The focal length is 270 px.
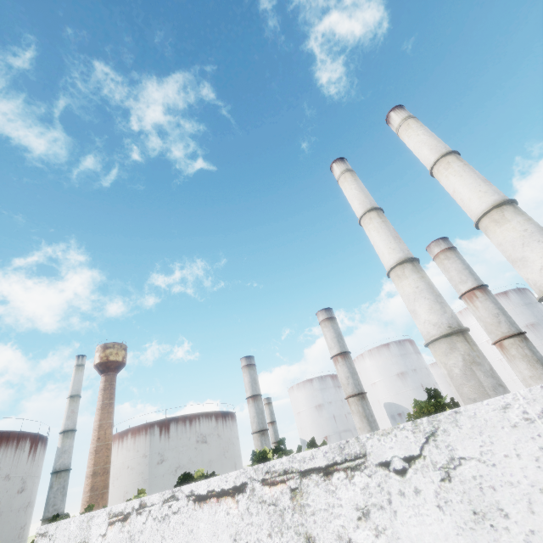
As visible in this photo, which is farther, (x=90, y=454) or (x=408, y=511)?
(x=90, y=454)

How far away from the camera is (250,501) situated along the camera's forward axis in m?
2.68

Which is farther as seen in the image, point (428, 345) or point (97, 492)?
point (97, 492)

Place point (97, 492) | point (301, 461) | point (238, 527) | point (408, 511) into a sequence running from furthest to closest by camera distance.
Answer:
point (97, 492)
point (238, 527)
point (301, 461)
point (408, 511)

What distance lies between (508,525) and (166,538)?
12.1 ft

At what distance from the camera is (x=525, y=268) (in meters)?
16.5

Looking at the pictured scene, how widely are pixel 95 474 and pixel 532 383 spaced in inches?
3389

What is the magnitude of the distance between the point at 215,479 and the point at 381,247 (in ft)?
75.0

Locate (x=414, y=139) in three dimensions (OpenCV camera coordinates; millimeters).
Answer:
(12703, -11723, 24125)

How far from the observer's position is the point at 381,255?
913 inches

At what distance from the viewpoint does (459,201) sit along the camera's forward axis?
20562 mm

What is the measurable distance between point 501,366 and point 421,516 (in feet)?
347

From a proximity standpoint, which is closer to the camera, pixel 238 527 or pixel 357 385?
pixel 238 527

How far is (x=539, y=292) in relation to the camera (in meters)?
16.1

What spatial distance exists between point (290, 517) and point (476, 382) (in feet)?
62.1

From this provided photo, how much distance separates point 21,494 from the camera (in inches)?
2881

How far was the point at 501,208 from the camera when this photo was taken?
18.0 meters

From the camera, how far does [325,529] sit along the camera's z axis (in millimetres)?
2143

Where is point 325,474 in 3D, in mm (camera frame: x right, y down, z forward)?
(449, 1694, 2264)

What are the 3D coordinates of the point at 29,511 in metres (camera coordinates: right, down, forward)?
(-67.92, 67.20, 76.12)

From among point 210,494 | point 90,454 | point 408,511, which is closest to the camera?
point 408,511

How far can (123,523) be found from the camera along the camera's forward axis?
4066 mm

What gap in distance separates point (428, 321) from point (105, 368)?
75.5 metres
